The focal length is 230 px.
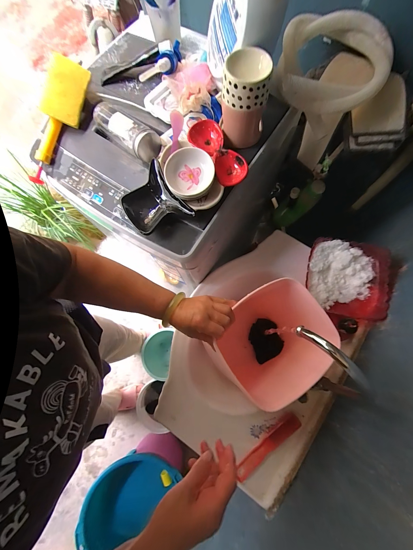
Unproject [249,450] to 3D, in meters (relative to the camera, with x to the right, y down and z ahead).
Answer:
(0.102, 0.415, 0.538)

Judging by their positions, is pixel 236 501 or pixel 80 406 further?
pixel 236 501

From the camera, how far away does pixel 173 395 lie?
0.58 metres

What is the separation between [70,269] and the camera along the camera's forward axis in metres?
0.35

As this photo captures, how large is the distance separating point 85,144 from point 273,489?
88.4cm

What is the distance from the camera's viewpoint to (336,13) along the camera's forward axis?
48.8 cm

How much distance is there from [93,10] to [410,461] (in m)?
2.27

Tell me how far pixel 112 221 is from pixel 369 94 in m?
0.56

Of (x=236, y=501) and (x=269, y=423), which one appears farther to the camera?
(x=236, y=501)

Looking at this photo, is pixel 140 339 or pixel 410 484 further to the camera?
pixel 140 339

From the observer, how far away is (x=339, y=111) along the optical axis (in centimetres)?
44.9

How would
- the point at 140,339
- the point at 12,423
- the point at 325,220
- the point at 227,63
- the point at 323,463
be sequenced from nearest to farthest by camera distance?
1. the point at 12,423
2. the point at 227,63
3. the point at 323,463
4. the point at 325,220
5. the point at 140,339

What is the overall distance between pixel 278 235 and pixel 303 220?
472 mm

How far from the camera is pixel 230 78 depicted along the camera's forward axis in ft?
1.10

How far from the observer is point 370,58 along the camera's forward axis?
48.2 cm

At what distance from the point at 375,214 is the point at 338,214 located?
124mm

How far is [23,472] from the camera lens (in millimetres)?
220

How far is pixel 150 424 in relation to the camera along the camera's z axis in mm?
1022

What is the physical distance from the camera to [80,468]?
1.11 m

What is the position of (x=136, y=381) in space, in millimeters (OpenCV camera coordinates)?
(-373, 564, 1208)

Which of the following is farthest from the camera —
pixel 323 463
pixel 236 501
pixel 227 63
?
pixel 236 501

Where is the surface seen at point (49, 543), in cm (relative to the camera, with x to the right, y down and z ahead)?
(-71.6, 122.7, 103.9)

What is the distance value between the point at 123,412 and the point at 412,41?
5.364ft
